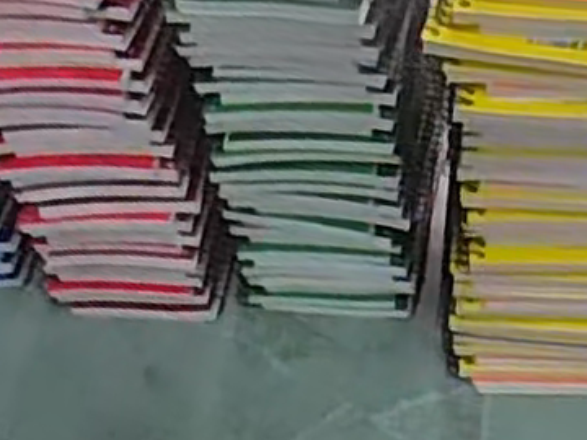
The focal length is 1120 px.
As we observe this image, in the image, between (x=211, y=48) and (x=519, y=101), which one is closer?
(x=519, y=101)

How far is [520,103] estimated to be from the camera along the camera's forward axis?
0.445 metres

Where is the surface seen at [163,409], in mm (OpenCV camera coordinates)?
(-66, 97, 577)

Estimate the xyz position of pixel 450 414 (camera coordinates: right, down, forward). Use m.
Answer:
(0.079, 0.097, 0.556)

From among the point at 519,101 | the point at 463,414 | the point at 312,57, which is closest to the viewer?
the point at 519,101

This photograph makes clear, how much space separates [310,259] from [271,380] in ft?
0.219

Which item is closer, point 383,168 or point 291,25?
point 291,25

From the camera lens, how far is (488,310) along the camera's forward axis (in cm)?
53.1

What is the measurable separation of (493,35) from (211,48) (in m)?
0.129

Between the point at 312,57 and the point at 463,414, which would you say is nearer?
the point at 312,57

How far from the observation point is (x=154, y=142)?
540 mm

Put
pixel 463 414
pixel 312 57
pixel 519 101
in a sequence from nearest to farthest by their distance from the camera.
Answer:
1. pixel 519 101
2. pixel 312 57
3. pixel 463 414

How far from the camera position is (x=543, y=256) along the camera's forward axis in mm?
508

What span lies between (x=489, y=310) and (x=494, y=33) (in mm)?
153

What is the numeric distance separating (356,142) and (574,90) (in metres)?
0.119

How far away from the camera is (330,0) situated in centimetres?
45.8

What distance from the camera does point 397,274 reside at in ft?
1.911

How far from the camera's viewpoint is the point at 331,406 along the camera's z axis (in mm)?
570

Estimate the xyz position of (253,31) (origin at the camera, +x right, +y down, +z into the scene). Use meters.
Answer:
(-0.017, -0.082, 0.483)

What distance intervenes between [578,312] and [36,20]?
28.4 centimetres

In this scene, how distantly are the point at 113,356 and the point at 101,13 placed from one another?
0.663ft

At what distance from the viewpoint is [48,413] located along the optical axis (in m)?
0.593

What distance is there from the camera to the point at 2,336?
0.635 metres
